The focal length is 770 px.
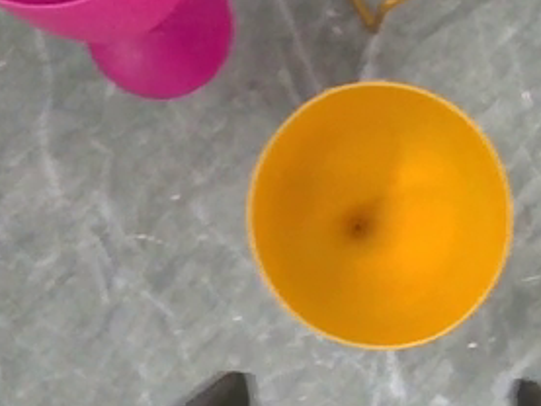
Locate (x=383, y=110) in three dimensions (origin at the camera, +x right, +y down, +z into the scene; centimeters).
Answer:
(3.8, -3.1, 25.8)

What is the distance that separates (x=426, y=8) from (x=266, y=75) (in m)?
0.090

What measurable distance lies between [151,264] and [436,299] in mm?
187

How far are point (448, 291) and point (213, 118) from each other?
0.189 m

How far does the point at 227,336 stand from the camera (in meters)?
0.403

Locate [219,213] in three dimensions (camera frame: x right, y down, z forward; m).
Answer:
(-0.025, 0.006, 0.407)

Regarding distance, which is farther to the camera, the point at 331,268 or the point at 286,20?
the point at 286,20

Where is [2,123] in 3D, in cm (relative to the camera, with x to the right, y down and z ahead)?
(-13.3, -3.8, 41.7)

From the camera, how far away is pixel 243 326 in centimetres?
40.3

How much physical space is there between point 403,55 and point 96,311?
20.7 centimetres

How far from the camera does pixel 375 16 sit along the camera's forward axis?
403 mm

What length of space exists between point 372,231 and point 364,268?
0.020 m

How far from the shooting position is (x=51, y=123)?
0.415m

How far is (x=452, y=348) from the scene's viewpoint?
394 mm

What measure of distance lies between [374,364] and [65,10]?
0.774 feet

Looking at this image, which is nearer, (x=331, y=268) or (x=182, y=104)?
(x=331, y=268)

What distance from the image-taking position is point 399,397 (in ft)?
1.297

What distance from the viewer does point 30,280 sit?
0.412 metres

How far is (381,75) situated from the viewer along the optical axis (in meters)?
0.404

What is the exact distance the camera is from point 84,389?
0.407m
